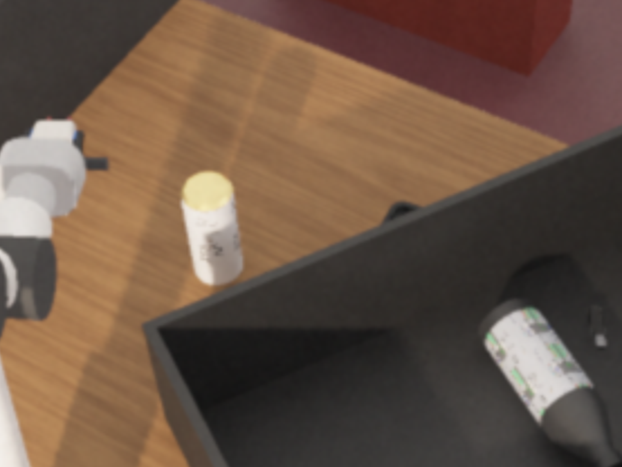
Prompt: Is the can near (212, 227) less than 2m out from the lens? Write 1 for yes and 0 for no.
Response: 1

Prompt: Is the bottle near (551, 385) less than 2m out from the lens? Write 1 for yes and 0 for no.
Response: 1

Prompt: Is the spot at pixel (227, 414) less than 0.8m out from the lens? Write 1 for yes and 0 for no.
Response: 0

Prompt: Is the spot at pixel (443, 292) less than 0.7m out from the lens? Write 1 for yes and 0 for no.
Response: 0

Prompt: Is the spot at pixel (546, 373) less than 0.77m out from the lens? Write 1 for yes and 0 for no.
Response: 0

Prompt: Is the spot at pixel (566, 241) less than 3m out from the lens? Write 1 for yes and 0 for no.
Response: 1

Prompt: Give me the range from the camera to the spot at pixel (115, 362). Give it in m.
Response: ~1.50m

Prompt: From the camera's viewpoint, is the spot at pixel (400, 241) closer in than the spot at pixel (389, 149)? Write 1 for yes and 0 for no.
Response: 1

